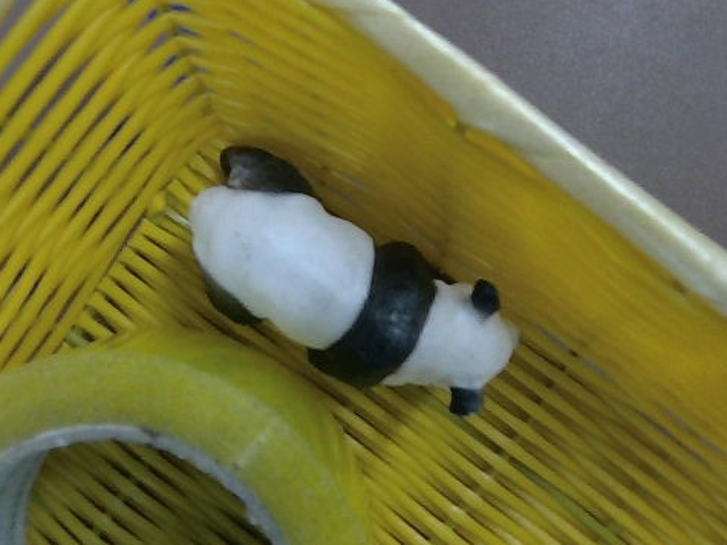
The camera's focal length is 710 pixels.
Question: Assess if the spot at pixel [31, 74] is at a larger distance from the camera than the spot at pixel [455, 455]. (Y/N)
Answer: N

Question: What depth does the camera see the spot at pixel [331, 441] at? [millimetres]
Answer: 163 millimetres

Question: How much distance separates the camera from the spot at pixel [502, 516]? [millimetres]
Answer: 191 millimetres

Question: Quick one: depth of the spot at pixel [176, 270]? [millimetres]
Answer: 190 millimetres

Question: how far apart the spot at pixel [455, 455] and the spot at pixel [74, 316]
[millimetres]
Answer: 109 millimetres

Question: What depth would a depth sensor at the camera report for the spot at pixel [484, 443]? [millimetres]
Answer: 193 millimetres

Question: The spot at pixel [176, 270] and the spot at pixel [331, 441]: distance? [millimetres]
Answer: 64 millimetres

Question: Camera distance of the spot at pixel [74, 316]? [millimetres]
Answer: 186 millimetres

